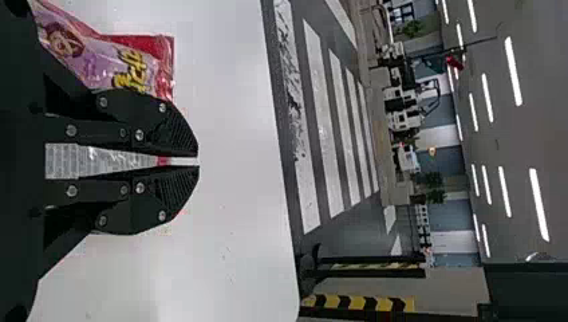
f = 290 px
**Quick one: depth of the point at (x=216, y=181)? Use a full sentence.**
Seen from the camera, the point at (x=216, y=181) lies at a depth of 40 cm.

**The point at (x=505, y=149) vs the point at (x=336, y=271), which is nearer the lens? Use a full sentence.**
Of the point at (x=505, y=149) and the point at (x=336, y=271), nearest the camera position is the point at (x=336, y=271).

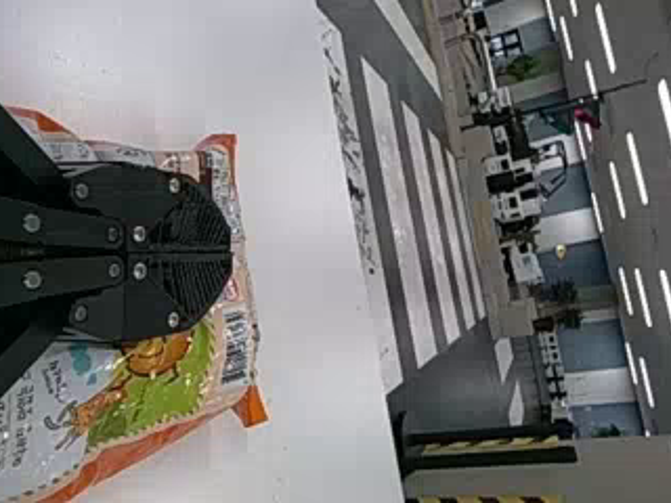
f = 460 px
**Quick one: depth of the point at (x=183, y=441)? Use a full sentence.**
Seen from the camera, the point at (x=183, y=441) lies at a depth of 25 cm.

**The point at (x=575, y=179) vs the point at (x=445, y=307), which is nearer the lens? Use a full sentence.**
Of the point at (x=575, y=179) and the point at (x=445, y=307), nearest the camera position is the point at (x=445, y=307).

